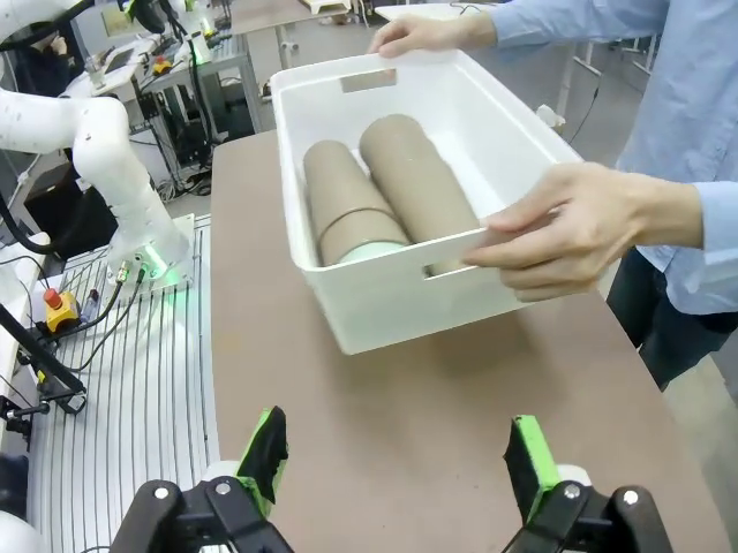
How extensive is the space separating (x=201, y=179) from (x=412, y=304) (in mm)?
2430

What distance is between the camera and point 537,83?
2.953 meters

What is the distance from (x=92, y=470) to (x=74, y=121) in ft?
2.159

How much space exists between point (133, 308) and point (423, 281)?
0.775 metres

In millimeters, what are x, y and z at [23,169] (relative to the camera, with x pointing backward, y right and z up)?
(-3366, -3911, 1381)

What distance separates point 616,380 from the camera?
49.1 centimetres

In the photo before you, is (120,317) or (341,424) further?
(120,317)

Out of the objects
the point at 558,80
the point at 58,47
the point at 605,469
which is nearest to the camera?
the point at 605,469

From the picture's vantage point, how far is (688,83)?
1.255ft

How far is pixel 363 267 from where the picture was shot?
0.988ft

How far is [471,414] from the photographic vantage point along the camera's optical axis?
0.492 meters

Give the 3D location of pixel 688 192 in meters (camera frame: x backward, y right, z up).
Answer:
(-0.240, 0.246, 0.075)

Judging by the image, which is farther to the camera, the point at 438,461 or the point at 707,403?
the point at 707,403

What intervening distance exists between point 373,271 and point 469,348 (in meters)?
0.296

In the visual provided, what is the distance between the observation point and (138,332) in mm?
794

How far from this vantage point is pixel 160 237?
83.6 centimetres

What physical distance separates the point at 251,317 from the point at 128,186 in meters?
0.395

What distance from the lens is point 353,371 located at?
1.786 ft

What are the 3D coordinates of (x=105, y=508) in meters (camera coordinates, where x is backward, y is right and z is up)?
(-0.551, -0.462, -0.385)

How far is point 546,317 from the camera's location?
1.865 feet

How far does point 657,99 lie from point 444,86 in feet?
1.102

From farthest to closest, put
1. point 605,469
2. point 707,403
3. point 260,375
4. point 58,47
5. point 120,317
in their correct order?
point 58,47 → point 707,403 → point 120,317 → point 260,375 → point 605,469
